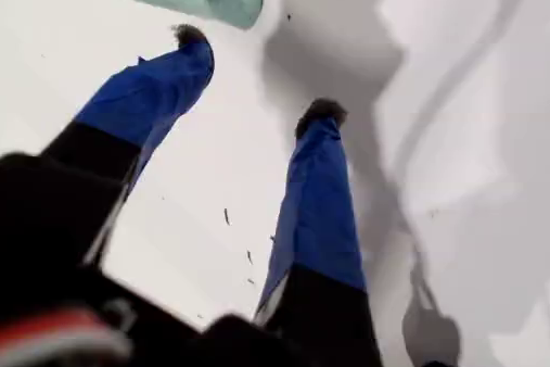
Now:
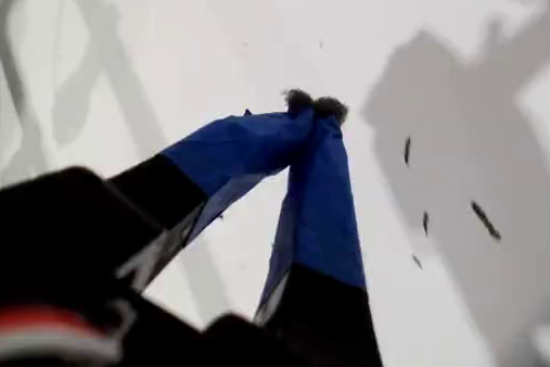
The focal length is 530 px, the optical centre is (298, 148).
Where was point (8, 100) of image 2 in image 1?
out of view
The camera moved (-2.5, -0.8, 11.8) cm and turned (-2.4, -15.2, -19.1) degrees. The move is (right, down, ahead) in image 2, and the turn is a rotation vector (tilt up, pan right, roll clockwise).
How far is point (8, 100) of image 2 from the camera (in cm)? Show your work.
Match in image 1: out of view, so can't triangulate
Estimated depth ≈ 43.7 cm
